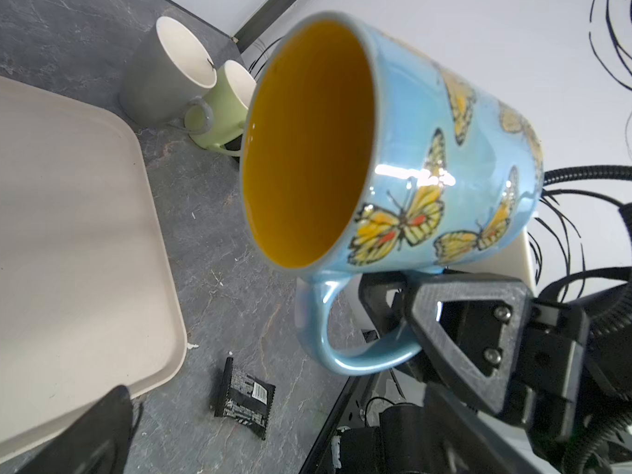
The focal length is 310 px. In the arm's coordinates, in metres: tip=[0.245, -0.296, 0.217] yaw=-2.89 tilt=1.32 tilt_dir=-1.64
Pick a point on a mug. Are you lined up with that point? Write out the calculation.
Mug: at (407, 186)
Going straight down, the gripper lands at: (17, 456)
Error right in the image ~ -0.010 m (measured parallel to the ground, though from here the point appears right of the landing spot)
Error up in the image ~ 0.043 m
Image right, in the arm's axes = (cos(yaw), sin(yaw)) = (cos(-2.89), sin(-2.89)) = (-0.969, -0.249)
Image up, in the arm's axes = (-sin(yaw), cos(yaw)) = (0.249, -0.969)
Move = error right * image right + error up * image up = -0.010 * (-0.969, -0.249) + 0.043 * (0.249, -0.969) = (0.020, -0.039) m
Target = tip + move = (0.245, -0.296) + (0.020, -0.039) = (0.265, -0.335) m
Length of the move = sqrt(0.020**2 + (-0.039)**2) = 0.044 m
Lined up (within 0.02 m)? 0.044 >= 0.02, so no
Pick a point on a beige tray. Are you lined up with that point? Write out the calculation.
Beige tray: at (9, 300)
Going straight down, the gripper lands at: (17, 456)
Error right in the image ~ -0.044 m
Error up in the image ~ 0.083 m
Image right, in the arm's axes = (cos(yaw), sin(yaw)) = (cos(-2.89), sin(-2.89)) = (-0.969, -0.249)
Image up, in the arm's axes = (-sin(yaw), cos(yaw)) = (0.249, -0.969)
Move = error right * image right + error up * image up = -0.044 * (-0.969, -0.249) + 0.083 * (0.249, -0.969) = (0.063, -0.069) m
Target = tip + move = (0.245, -0.296) + (0.063, -0.069) = (0.308, -0.365) m
Length of the move = sqrt(0.063**2 + (-0.069)**2) = 0.093 m
Lined up (within 0.02 m)? 0.093 >= 0.02, so no
